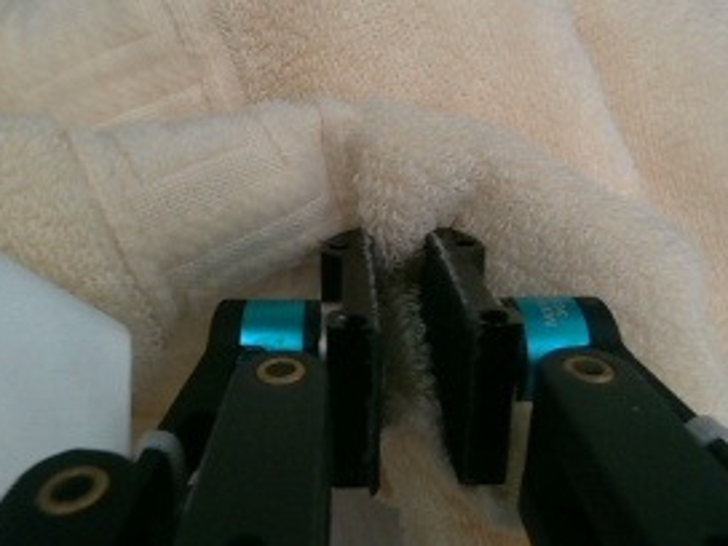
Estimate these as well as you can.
**Question:** At what distance from the camera does the surface at (295,223) appear, in cm? A rough figure will do.
**Answer:** Approx. 13 centimetres.

**Question:** Let me know the depth of the surface at (175,258). Use cm. A rough figure will do.
**Answer:** Approx. 12 centimetres.

**Question:** Who is nearer to the camera, the surface at (386,515) or the surface at (675,78)?
**Answer:** The surface at (386,515).

**Question:** How far off is the surface at (293,250) from whoever took this picture, in cm? A rough figure will do.
**Answer:** Approx. 13 centimetres.

**Question:** I'd like the distance from the camera to the surface at (282,204). Use cm. A rough figure will do.
**Answer:** Approx. 13 centimetres.

**Question:** the depth at the surface at (250,287), in cm? A rough figure will do.
**Answer:** Approx. 13 centimetres.

